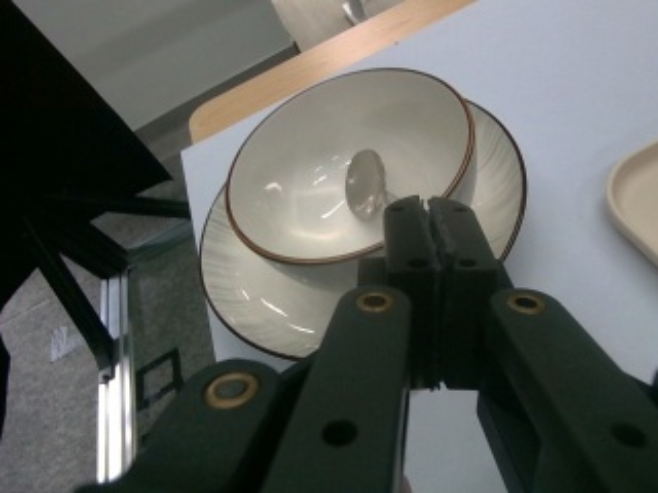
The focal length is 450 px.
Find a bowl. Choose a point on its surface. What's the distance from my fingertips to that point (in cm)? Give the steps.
Where the fingertips would meet: at (414, 227), depth ≈ 10.8 cm
Bowl: at (393, 111), depth ≈ 22.7 cm
Forward = object depth - fingertip depth = 22.7 - 10.8 = 11.9 cm
Right of the fingertips ≈ -0.5 cm
Down from the fingertips ≈ -6.4 cm
Straight-line distance = √(forward² + right² + down²) = √(11.9² + (-0.5)² + (-6.4)²) = 13.5 cm
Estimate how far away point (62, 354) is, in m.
1.169
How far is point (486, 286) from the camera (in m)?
0.087
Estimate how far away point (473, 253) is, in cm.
9.2
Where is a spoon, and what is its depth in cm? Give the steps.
Position in the image: (367, 171)
Opposite edges: (367, 150), (367, 218)
Apparent size = 218 - 150 = 68 px
True size ≈ 3.5 cm
Distance from the camera = focal length · true size / apparent size = 450 · 3.5 / 68 = 23.2 cm
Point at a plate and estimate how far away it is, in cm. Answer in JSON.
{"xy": [272, 298], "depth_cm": 23.1}
